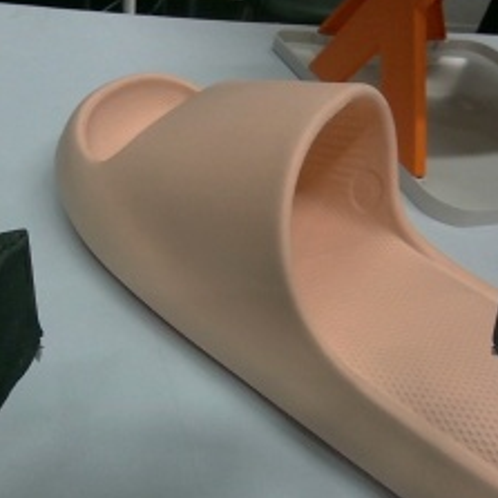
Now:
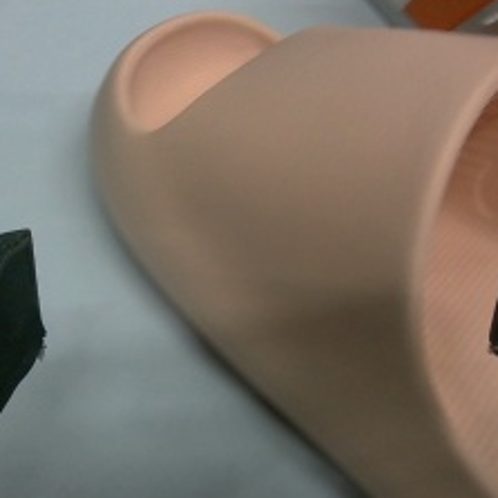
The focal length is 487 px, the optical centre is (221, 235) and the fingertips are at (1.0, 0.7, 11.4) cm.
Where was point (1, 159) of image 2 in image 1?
out of view
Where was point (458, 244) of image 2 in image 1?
[344, 235]
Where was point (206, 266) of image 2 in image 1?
[155, 257]
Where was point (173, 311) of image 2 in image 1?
[143, 306]
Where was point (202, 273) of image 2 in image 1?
[153, 263]
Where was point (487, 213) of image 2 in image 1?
[359, 208]
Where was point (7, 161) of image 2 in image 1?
out of view
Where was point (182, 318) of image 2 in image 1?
[153, 312]
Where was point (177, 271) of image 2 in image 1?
[135, 265]
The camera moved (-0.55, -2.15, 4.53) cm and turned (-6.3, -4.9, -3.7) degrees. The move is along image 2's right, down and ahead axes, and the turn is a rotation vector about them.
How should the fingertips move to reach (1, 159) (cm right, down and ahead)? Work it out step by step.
Same point in image 1: out of view, so can't triangulate
Depth by eye: about 18.6 cm
Right of the camera = (x - centre x) * depth / focal length = (1 - 221) * 18.6 / 487 = -8.4 cm
Down from the camera = (y - centre y) * depth / focal length = (159 - 235) * 18.6 / 487 = -2.9 cm
Offset = (right, down, depth) - fingertips = (-8.4, -2.9, 18.6) - (1.0, 0.7, 11.4) = (-9.4, -3.6, 7.2) cm
Between the fingers? no
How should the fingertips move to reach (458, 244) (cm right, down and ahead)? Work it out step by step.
Same point in image 1: (344, 235)
Lens distortion: small
With the camera's turn undone = (344, 235) rotated by (6.3, 4.9, 3.7) degrees = (392, 190)
Parallax in x = 392 - 458 = -66 px
Pixels from centre = 392 - 221 = 171 px
Depth = (focal length * move right - pixels from centre * move ahead) / parallax = (487 * (-0.55) - 171 * 4.53) / (-66) = (-267.85 - 774.63) / (-66) = -1042.48 / (-66) = 15.8 cm
Right of the camera = (x - centre x) * depth / focal length = (458 - 221) * 15.8 / 487 = 7.7 cm
Down from the camera = (y - centre y) * depth / focal length = (244 - 235) * 15.8 / 487 = 0.3 cm
Offset = (right, down, depth) - fingertips = (7.7, 0.3, 15.8) - (1.0, 0.7, 11.4) = (6.7, -0.4, 4.4) cm
Between the fingers? no
